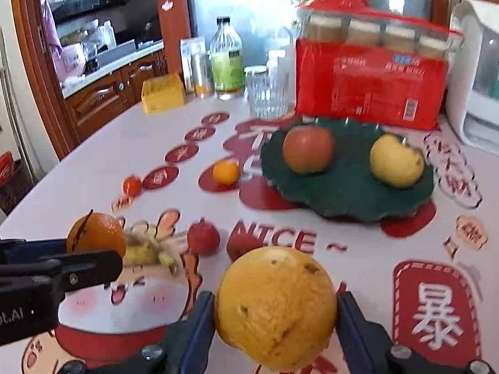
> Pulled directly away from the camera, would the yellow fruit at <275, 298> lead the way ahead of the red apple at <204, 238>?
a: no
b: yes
a
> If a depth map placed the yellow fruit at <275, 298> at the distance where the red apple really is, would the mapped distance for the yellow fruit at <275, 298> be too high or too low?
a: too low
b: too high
b
